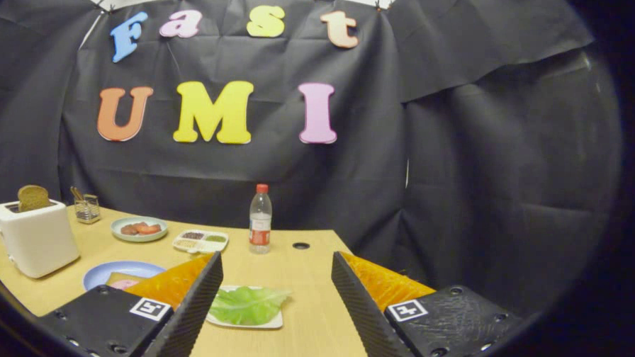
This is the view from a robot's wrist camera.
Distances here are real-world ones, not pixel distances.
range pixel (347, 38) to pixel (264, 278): 124.8 cm
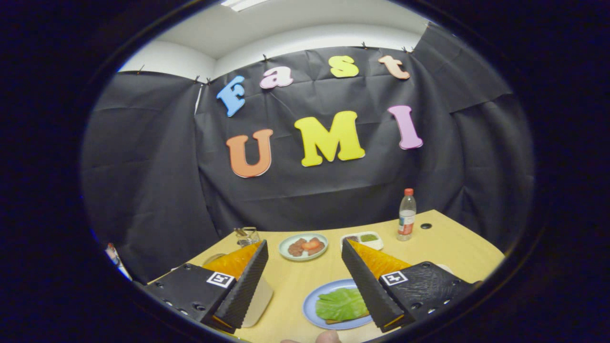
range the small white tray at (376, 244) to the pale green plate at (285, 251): 35.2 cm
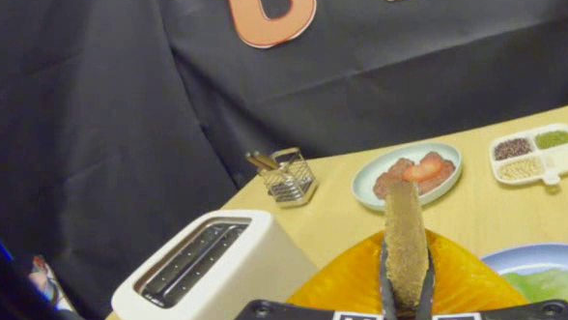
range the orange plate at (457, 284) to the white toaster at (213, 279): 17.6 cm
